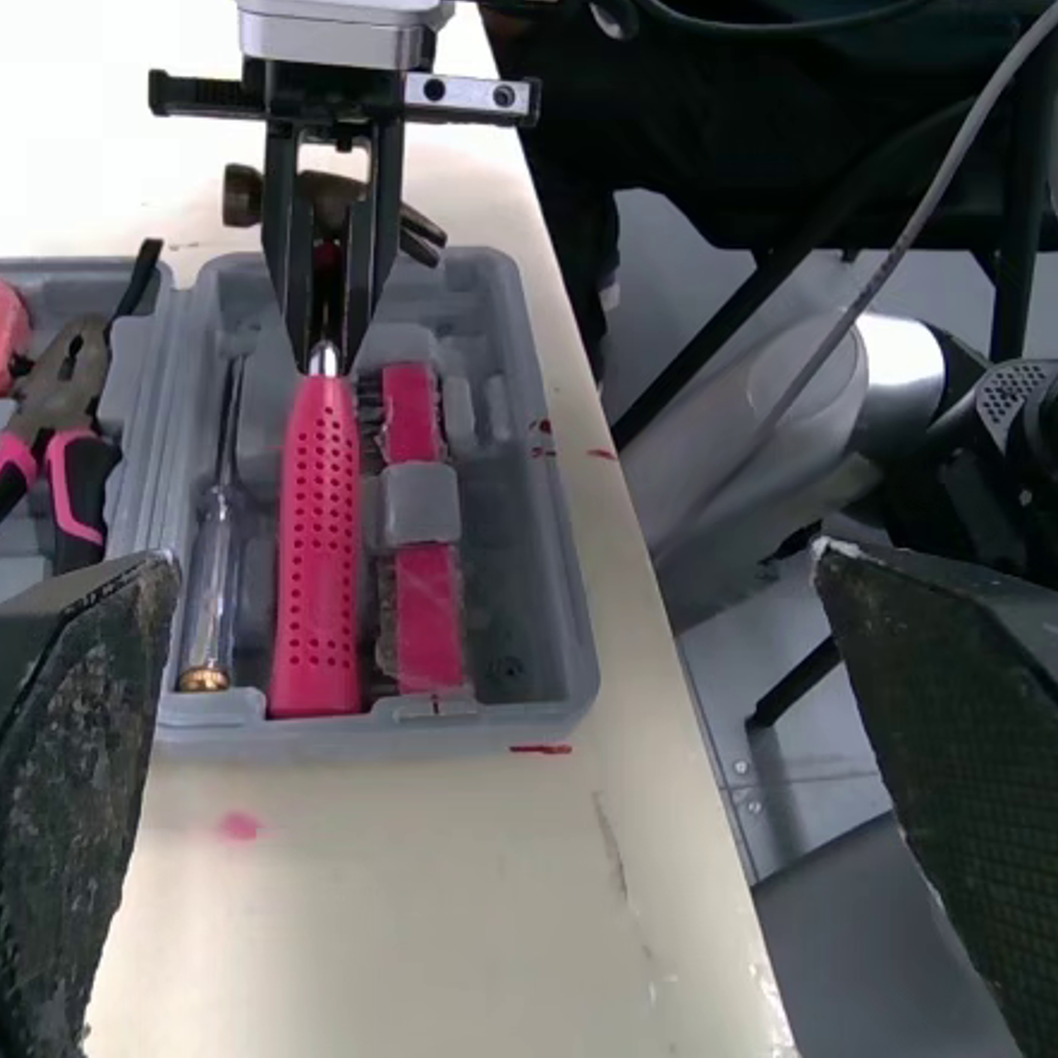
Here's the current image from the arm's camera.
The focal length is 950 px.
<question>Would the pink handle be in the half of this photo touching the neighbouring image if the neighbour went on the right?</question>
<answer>no</answer>
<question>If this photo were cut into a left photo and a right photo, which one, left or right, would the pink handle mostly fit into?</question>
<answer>left</answer>
